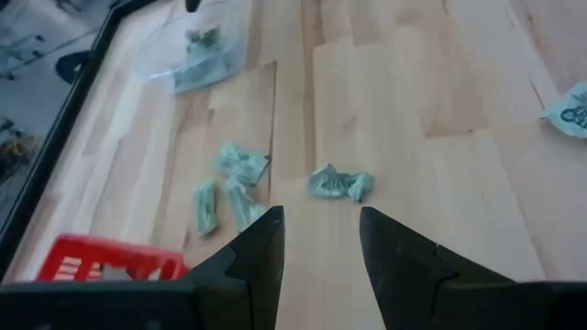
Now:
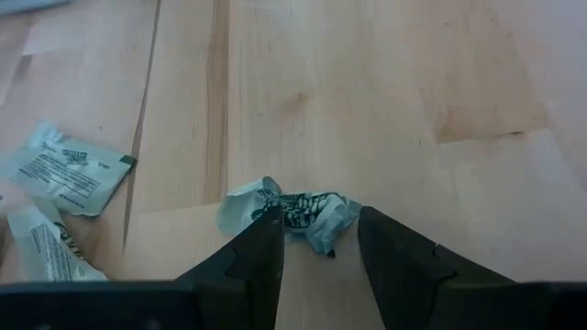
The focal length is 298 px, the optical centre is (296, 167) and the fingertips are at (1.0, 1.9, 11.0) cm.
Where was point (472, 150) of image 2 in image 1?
[444, 142]
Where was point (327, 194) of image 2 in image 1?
[359, 173]
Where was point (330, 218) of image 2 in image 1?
[360, 184]
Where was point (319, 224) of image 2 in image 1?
[354, 187]
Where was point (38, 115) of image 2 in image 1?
[222, 138]
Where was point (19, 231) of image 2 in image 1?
[224, 190]
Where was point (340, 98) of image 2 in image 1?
[374, 118]
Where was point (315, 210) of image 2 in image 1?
[353, 180]
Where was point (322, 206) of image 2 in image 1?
[356, 179]
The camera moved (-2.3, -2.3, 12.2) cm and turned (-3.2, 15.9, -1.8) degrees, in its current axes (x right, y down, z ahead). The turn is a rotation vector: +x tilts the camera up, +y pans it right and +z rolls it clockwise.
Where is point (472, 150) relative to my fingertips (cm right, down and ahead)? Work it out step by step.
Same point in image 1: (444, 142)
Lens distortion: small
Corrected for the turn = (444, 142) rotated by (3.2, -15.9, 1.8) degrees = (353, 131)
Parallax in x = 353 - 472 = -119 px
Pixels from centre = 353 - 296 = 57 px
Depth = (focal length × move right - pixels from centre × move ahead) / parallax = (298 × (-2.3) - 57 × 12.2) / (-119) = (-685.4 - 695.4) / (-119) = -1380.8 / (-119) = 11.6 cm
Right of the camera = (x - centre x) × depth / focal length = (472 - 296) × 11.6 / 298 = 6.9 cm
Down from the camera = (y - centre y) × depth / focal length = (150 - 167) × 11.6 / 298 = -0.7 cm
Offset = (right, down, depth) - fingertips = (6.9, -0.7, 11.6) - (1.0, 1.9, 11.0) = (5.9, -2.6, 0.6) cm
Is that point where the fingertips would close? no
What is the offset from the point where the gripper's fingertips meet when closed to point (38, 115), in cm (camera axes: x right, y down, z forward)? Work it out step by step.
Same point in image 1: (222, 138)
Lens distortion: small
Corrected for the turn = (222, 138) rotated by (3.2, -15.9, 1.8) degrees = (125, 112)
Parallax in x = 125 - 38 = 87 px
Pixels from centre = 125 - 296 = -171 px
Depth = (focal length × move right - pixels from centre × move ahead) / parallax = (298 × (-2.3) - (-171) × 12.2) / 87 = (-685.4 - (-2086.2)) / 87 = 1400.8 / 87 = 16.1 cm
Right of the camera ≈ -14.1 cm
Down from the camera ≈ -2.8 cm
Offset = (right, down, depth) - fingertips = (-14.1, -2.8, 16.1) - (1.0, 1.9, 11.0) = (-15.1, -4.7, 5.1) cm
Is that point where the fingertips would close? no
